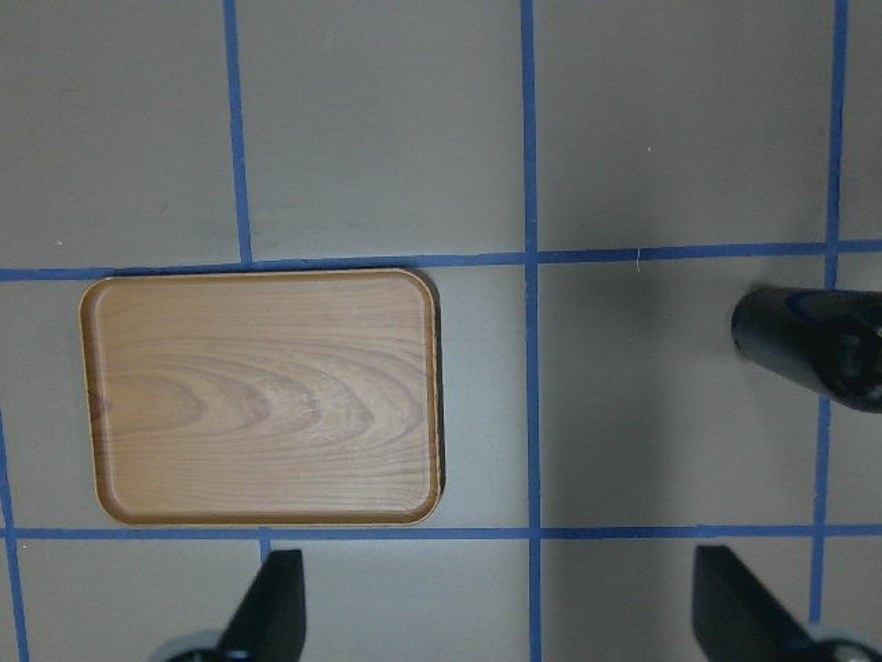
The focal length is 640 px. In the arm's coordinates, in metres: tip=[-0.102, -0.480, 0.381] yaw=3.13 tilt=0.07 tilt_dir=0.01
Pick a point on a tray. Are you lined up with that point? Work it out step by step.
Tray: pixel (258, 399)
Going straight down, the gripper lands at: (491, 352)
Offset right in the image ≈ -0.204 m
Offset up in the image ≈ -0.040 m
Image right, in the arm's axes = (cos(yaw), sin(yaw)) = (cos(3.13), sin(3.13)) = (-1.000, 0.012)
Image up, in the arm's axes = (-sin(yaw), cos(yaw)) = (-0.012, -1.000)
Move = offset right · image right + offset up · image up = -0.204 · (-1.000, 0.012) + (-0.040) · (-0.012, -1.000) = (0.204, 0.038) m
New position = tip + move = (-0.102, -0.480) + (0.204, 0.038) = (0.102, -0.442) m
Distance to move = √(0.204² + 0.038²) = 0.208 m
Lined up (within 0.02 m)? 0.208 ≥ 0.02, so no
